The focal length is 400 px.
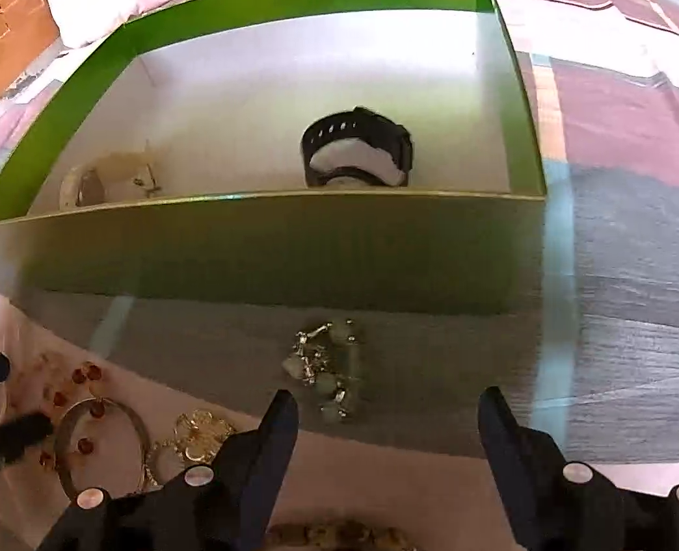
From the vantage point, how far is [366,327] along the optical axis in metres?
0.157

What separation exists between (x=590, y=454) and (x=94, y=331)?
23.4cm

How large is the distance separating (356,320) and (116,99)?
26.0cm

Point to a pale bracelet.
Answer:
(98, 181)

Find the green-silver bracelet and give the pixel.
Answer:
(325, 370)

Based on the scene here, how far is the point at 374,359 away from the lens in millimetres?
150

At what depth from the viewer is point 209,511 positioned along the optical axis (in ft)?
0.226

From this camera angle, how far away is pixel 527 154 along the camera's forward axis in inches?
4.13

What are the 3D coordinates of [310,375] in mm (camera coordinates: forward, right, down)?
(151, -12, 38)

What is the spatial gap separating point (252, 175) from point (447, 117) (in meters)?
0.113

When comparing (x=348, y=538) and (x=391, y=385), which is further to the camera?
(x=391, y=385)

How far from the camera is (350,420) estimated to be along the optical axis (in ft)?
0.458

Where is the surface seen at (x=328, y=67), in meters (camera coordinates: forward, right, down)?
(0.255, -0.012, -0.146)

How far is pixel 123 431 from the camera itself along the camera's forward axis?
0.153 metres

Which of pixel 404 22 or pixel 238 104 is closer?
pixel 404 22

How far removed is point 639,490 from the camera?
0.333 ft

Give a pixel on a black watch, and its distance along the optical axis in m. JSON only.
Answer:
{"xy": [358, 145], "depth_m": 0.205}

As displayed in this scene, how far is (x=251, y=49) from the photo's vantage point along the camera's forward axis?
0.260 metres

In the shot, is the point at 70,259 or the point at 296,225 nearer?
the point at 296,225

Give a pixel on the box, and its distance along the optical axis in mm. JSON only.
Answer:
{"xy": [280, 262], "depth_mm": 134}

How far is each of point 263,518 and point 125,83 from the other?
319 millimetres
